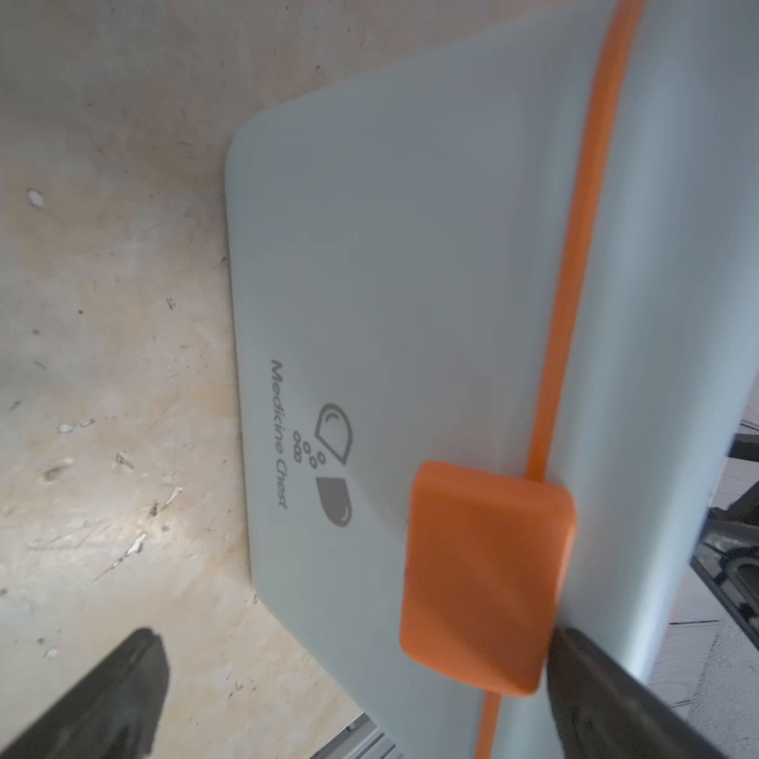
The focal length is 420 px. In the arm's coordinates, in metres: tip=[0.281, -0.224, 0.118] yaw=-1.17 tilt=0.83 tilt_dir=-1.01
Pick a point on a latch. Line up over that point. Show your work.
Latch: at (484, 579)
Where the gripper would land: (142, 475)
Gap right in the image ≈ 0.019 m
Gap up in the image ≈ 0.018 m (measured in the arm's xy plane; from this camera angle, the point appears below the landing spot)
Image right, in the arm's axes = (cos(yaw), sin(yaw)) = (cos(-1.17), sin(-1.17)) = (0.390, -0.921)
Image up, in the arm's axes = (-sin(yaw), cos(yaw)) = (0.921, 0.390)
Move = gap right * image right + gap up * image up = 0.019 * (0.390, -0.921) + 0.018 * (0.921, 0.390) = (0.024, -0.010) m
New position = tip + move = (0.281, -0.224) + (0.024, -0.010) = (0.305, -0.234) m
Length of the move = sqrt(0.024^2 + (-0.010)^2) = 0.026 m
Lined up before the move (within 0.02 m)? 0.026 >= 0.02, so no
